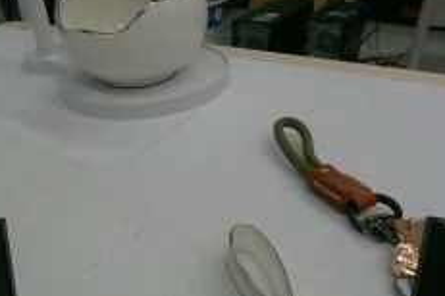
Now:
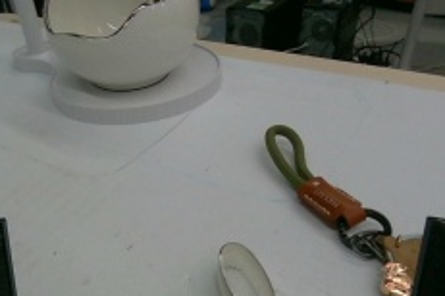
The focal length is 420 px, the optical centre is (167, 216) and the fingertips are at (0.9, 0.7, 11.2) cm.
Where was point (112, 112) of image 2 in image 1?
[122, 107]
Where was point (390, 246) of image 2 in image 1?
[401, 228]
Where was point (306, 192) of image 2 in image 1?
[315, 179]
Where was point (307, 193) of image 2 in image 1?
[316, 179]
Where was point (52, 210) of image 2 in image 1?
[62, 198]
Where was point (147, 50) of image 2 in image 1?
[156, 47]
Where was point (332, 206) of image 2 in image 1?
[341, 191]
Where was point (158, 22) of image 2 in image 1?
[167, 18]
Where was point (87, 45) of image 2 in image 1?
[97, 41]
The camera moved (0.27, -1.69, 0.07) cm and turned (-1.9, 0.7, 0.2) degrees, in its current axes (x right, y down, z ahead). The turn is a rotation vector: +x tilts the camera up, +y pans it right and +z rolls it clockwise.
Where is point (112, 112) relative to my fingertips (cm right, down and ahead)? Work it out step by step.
Same point in image 1: (122, 107)
Lens distortion: small
With the camera's turn undone = (122, 107) rotated by (1.9, -0.7, -0.2) degrees = (116, 92)
Parallax in y = 92 - 112 = -20 px
Pixels from centre = 92 - 216 = -124 px
Depth = (focal length × move down - pixels from centre × move ahead) / parallax = (420 × (-1.69) - (-124) × 0.07) / (-20) = (-709.8 - (-8.68)) / (-20) = -701.12 / (-20) = 35.1 cm
Right of the camera = (x - centre x) × depth / focal length = (112 - 167) × 35.1 / 420 = -4.6 cm
Down from the camera = (y - centre y) × depth / focal length = (112 - 216) × 35.1 / 420 = -8.7 cm
From the fingertips = (right, down, depth) - fingertips = (-4.6, -8.7, 35.1) - (0.9, 0.7, 11.2) = (-5.5, -9.4, 23.9) cm
Between the fingers? no
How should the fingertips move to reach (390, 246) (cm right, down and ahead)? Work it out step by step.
Same point in image 1: (401, 228)
Lens distortion: small
With the camera's turn undone = (401, 228) rotated by (1.9, -0.7, -0.2) degrees = (394, 213)
Parallax in y = 213 - 246 = -33 px
Pixels from centre = 213 - 216 = -3 px
Depth = (focal length × move down - pixels from centre × move ahead) / parallax = (420 × (-1.69) - (-3) × 0.07) / (-33) = (-709.8 - (-0.21)) / (-33) = -709.59 / (-33) = 21.5 cm
Right of the camera = (x - centre x) × depth / focal length = (390 - 167) × 21.5 / 420 = 11.4 cm
Down from the camera = (y - centre y) × depth / focal length = (246 - 216) × 21.5 / 420 = 1.5 cm
From the fingertips = (right, down, depth) - fingertips = (11.4, 1.5, 21.5) - (0.9, 0.7, 11.2) = (10.5, 0.8, 10.3) cm
Between the fingers? no
